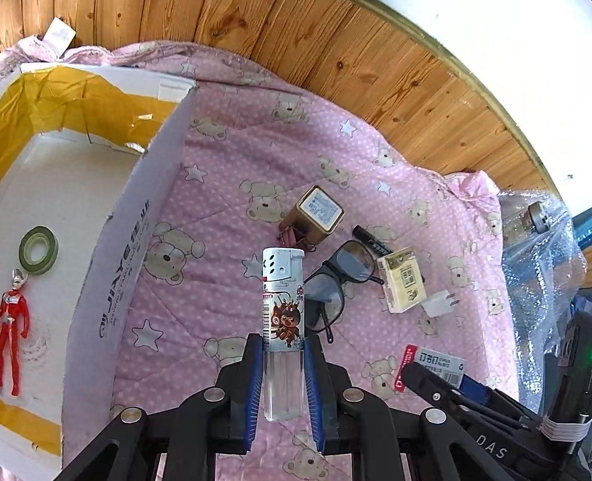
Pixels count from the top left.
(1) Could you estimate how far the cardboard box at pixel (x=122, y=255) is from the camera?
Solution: 6.1 inches
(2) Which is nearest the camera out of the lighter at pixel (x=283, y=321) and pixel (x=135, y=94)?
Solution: the lighter at pixel (x=283, y=321)
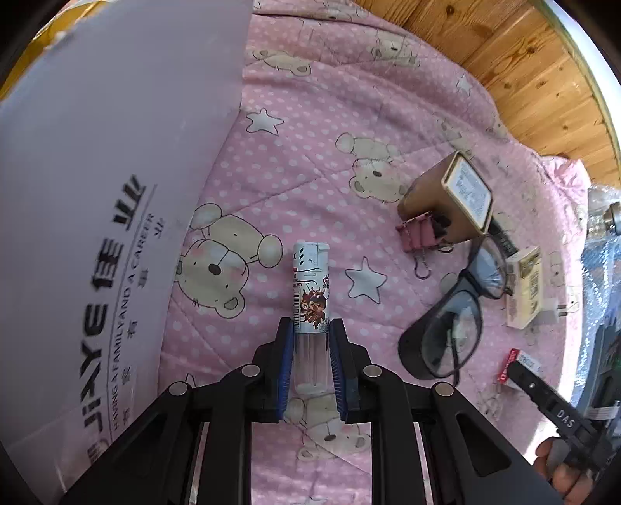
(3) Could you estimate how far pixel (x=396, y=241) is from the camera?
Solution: 6.1 inches
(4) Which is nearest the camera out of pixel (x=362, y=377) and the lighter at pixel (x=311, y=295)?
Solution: pixel (x=362, y=377)
